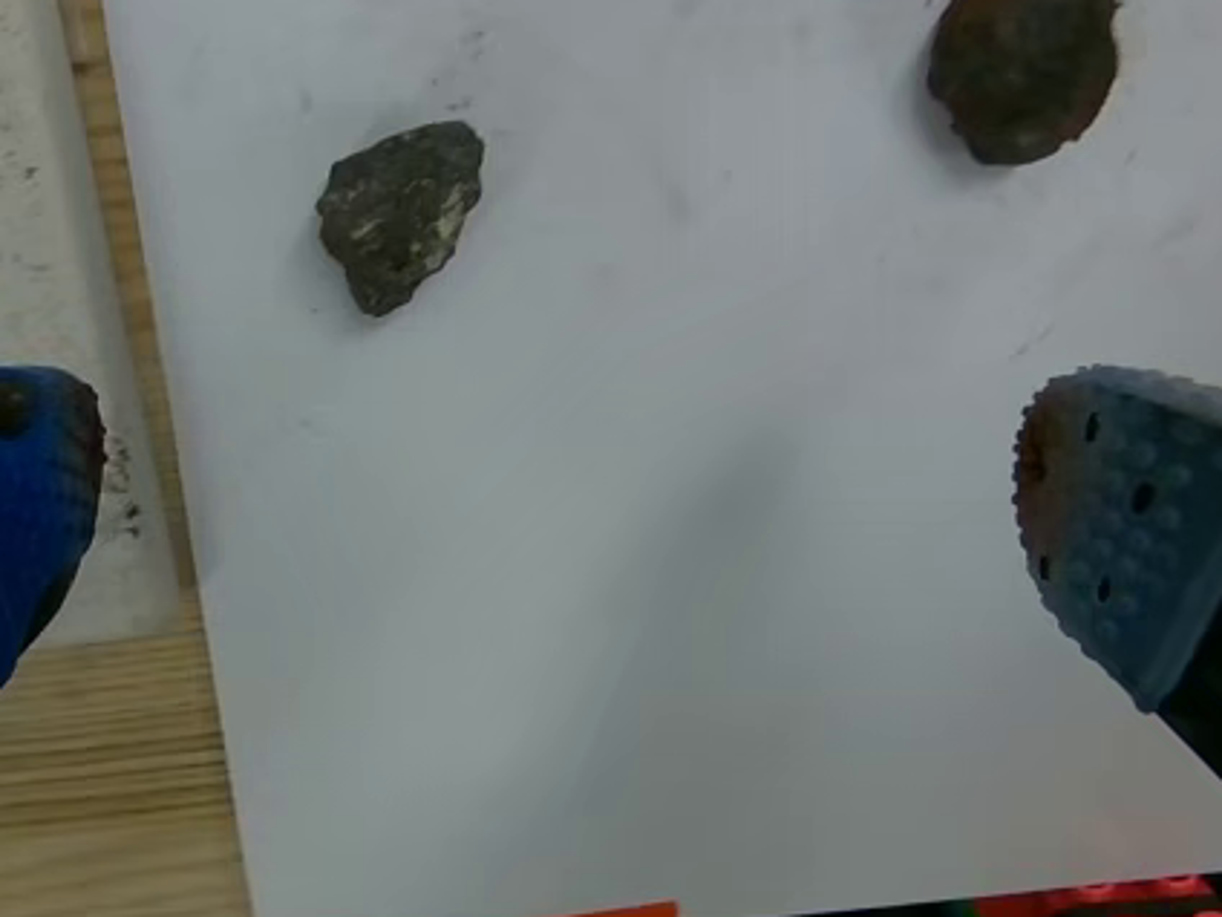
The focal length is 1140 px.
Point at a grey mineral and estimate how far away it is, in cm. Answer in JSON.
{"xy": [393, 206], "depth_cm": 14.7}
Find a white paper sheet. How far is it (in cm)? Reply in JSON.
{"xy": [618, 595], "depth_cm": 18.7}
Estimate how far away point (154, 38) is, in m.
0.156
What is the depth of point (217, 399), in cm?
17.3
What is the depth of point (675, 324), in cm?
17.2
